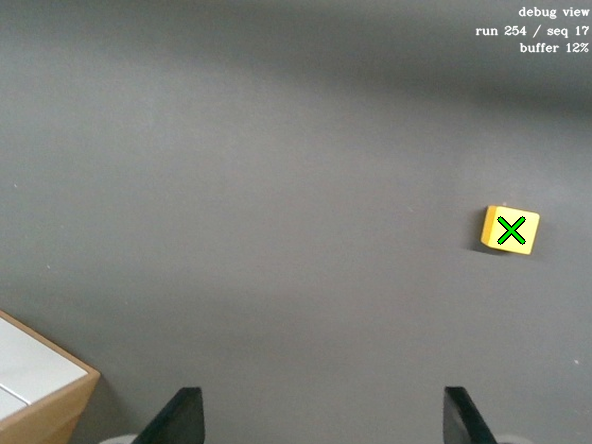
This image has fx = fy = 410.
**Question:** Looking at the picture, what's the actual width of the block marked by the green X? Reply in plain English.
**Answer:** I'd put it at 0.063 m.

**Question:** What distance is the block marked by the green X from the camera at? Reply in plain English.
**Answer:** Looks like 0.487 m.

